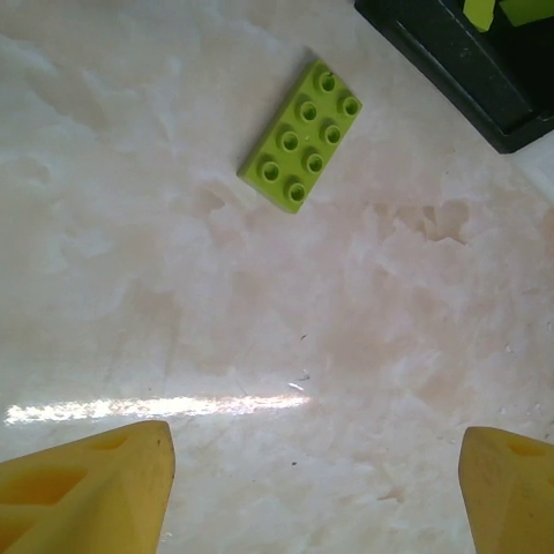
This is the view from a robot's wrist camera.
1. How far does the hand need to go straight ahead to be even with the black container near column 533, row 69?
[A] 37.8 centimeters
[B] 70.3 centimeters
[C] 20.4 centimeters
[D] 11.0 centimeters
C
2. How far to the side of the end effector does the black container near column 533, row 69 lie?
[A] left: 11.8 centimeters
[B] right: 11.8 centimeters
B
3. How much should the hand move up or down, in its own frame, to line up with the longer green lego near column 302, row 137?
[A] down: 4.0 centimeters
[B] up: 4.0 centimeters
B
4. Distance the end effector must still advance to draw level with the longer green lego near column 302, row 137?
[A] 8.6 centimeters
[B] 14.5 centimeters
B
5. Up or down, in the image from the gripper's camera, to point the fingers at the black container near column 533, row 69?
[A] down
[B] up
B
